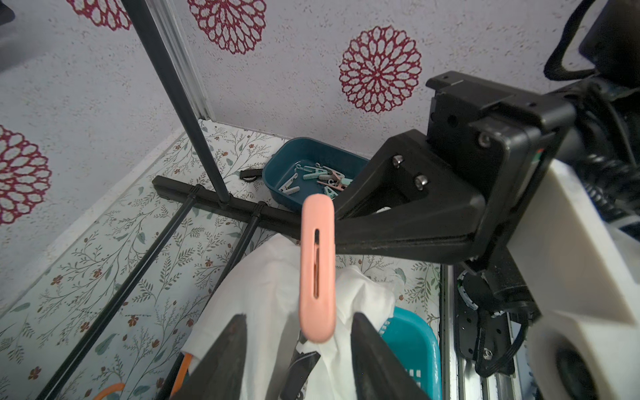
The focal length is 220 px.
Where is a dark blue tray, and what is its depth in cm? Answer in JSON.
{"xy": [301, 152], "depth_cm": 55.9}
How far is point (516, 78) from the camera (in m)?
0.406
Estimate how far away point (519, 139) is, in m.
0.079
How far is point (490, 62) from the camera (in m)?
0.402
